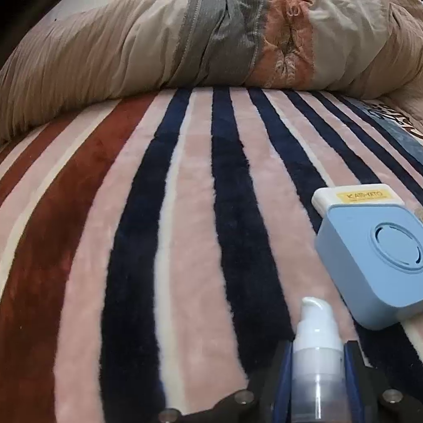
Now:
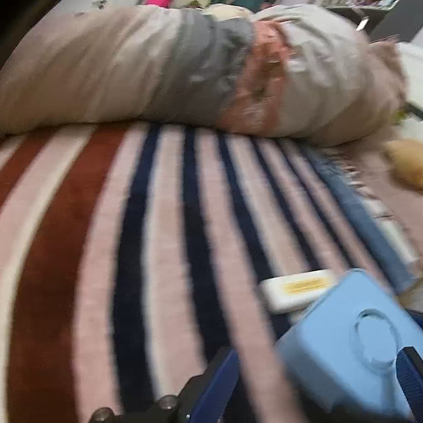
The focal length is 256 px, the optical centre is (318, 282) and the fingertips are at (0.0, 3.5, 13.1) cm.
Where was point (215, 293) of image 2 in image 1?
[249, 201]
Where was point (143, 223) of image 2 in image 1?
[166, 153]
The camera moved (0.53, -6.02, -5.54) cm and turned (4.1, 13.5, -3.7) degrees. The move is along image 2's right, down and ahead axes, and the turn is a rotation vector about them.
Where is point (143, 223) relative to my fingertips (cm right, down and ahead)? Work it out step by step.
In image 1: (166, 153)
Lens distortion: too large to triangulate
Depth by eye ≈ 21.7 cm
Right of the camera ≈ -18.2 cm
Down from the camera ≈ -6.1 cm
Offset = (right, down, depth) - fingertips = (-18.2, -6.1, 21.7) - (0.0, 3.5, 13.1) = (-18.2, -9.6, 8.6) cm
Between the fingers? no
